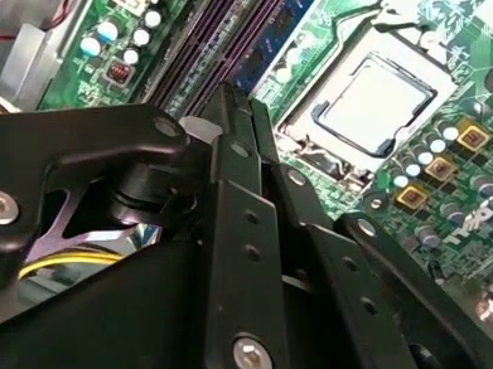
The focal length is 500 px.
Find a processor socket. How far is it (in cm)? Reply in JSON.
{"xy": [382, 87], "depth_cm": 20.0}
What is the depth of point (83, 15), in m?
0.199
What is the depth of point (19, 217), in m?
0.075
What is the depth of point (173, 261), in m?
0.086
